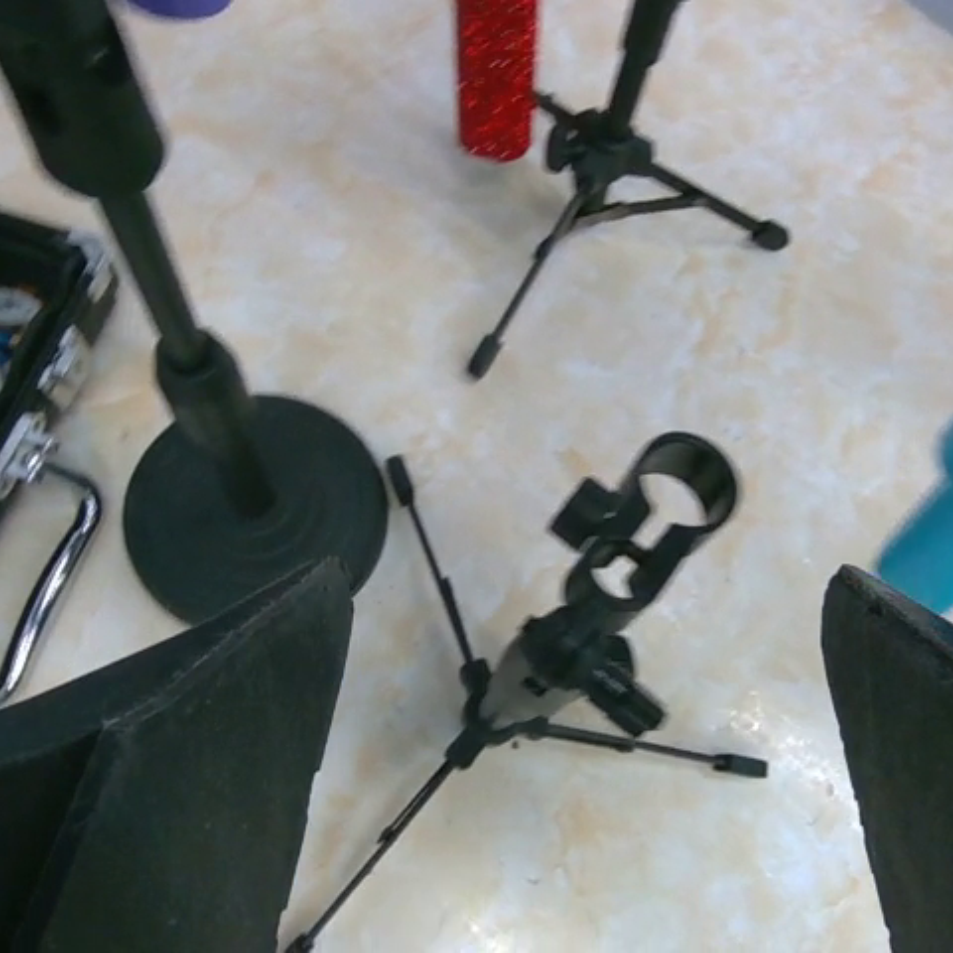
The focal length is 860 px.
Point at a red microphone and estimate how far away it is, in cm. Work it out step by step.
Location: (497, 70)
Edge pixels: (455, 81), (535, 81)
Span in the image = 535 - 455 = 80 px
Physical span ≈ 3.7 cm
Distance = focal length * physical span / span in the image = 860 * 3.7 / 80 = 39.8 cm
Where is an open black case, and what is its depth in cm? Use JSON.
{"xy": [20, 467], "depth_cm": 33.5}
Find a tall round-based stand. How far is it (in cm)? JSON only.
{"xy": [249, 507], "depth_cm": 34.7}
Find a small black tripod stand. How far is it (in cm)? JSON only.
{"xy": [640, 521], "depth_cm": 20.8}
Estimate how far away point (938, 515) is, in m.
0.168
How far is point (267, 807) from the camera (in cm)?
11.2
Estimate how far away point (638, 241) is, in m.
0.471
